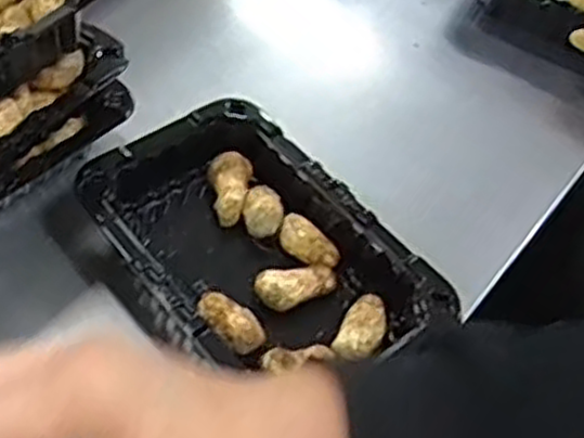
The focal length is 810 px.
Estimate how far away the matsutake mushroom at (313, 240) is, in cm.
45.8
